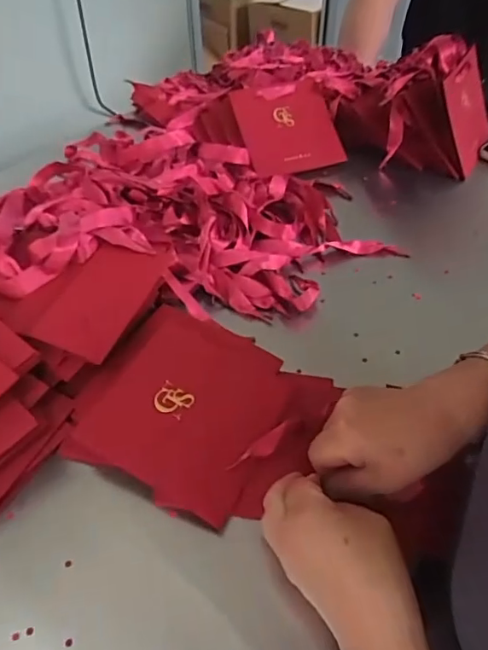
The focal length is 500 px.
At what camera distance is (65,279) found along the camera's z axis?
47.8 cm

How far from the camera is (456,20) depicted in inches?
48.41

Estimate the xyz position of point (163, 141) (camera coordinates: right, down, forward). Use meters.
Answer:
(-0.106, -0.242, 0.660)

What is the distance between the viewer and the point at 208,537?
39.7 cm

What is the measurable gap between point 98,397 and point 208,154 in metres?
0.374

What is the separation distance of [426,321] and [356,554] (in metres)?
0.563

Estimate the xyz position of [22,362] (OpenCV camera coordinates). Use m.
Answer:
(-0.177, 0.030, 0.400)

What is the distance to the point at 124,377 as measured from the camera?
44.0 cm

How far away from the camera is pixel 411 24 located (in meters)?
1.234

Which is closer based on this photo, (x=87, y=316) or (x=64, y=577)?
(x=64, y=577)

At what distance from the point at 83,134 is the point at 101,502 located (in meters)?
1.308

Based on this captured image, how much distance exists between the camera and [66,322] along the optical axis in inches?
17.52

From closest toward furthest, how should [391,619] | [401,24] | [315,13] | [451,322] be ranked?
[391,619]
[451,322]
[401,24]
[315,13]

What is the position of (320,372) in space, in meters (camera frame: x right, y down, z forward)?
(0.123, 0.076, 0.805)

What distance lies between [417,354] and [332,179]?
1.007ft

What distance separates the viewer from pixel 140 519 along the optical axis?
404mm

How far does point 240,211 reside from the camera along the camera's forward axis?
0.605 metres

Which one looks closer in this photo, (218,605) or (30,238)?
(218,605)

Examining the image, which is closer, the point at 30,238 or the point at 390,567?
the point at 390,567

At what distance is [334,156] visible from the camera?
0.728 metres

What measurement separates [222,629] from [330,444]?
0.150 m

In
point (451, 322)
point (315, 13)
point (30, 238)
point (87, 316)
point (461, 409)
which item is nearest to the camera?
point (461, 409)

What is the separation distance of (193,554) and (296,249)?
1.168 ft
